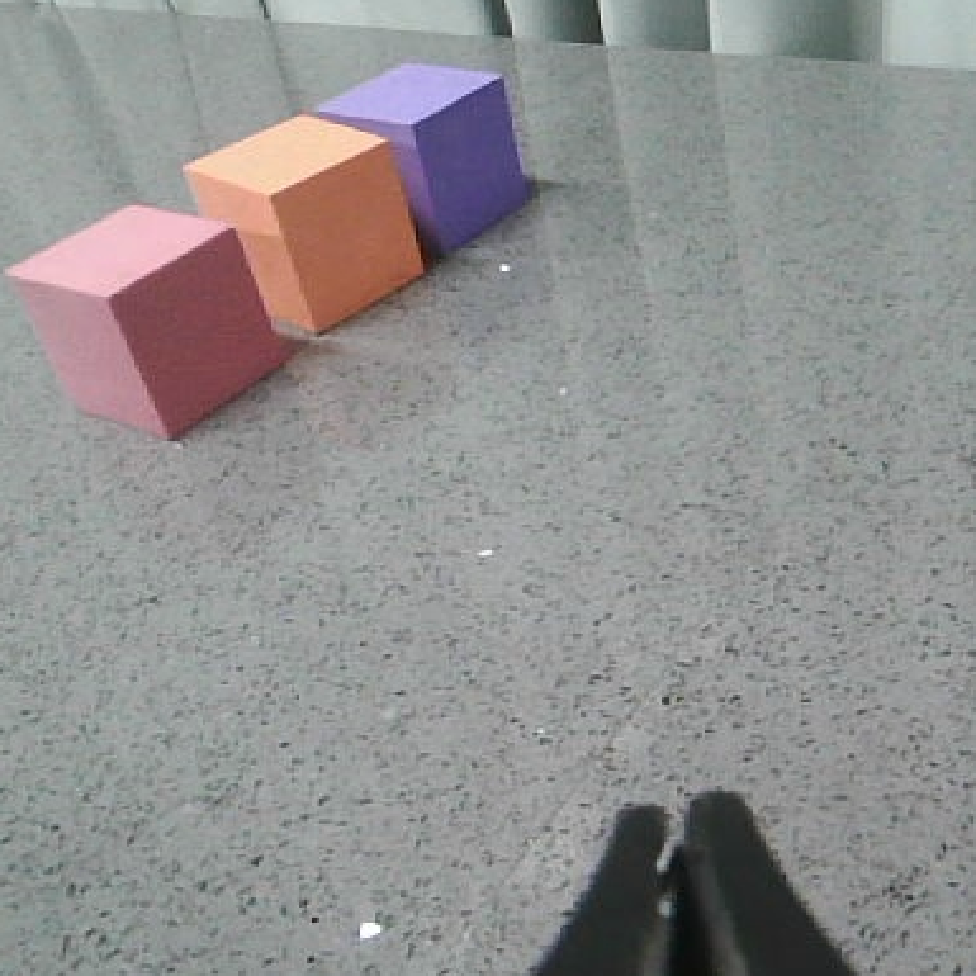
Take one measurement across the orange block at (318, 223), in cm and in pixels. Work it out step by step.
True span ≈ 8.2 cm
Edge pixels: (270, 126), (360, 308)
Span in pixels = √((360 - 270)² + (308 - 126)²) = 203 px
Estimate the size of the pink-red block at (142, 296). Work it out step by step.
True span ≈ 8.2 cm
Edge pixels: (104, 221), (202, 416)
Span in pixels = √((202 - 104)² + (416 - 221)²) = 218 px
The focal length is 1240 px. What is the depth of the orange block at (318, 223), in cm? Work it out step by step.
Distance = focal length × true span / span in pixels = 1240 × 8.2 / 203 = 50.1 cm
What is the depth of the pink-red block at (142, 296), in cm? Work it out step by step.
Distance = focal length × true span / span in pixels = 1240 × 8.2 / 218 = 46.6 cm
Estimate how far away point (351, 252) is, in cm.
51.2
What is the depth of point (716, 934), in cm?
8.9
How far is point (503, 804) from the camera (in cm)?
31.0
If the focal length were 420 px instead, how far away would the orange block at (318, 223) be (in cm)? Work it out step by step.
Distance = focal length × true span / span in pixels = 420 × 8.2 / 203 = 17.0 cm
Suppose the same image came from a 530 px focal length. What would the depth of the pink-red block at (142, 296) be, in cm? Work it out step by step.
Distance = focal length × true span / span in pixels = 530 × 8.2 / 218 = 19.9 cm
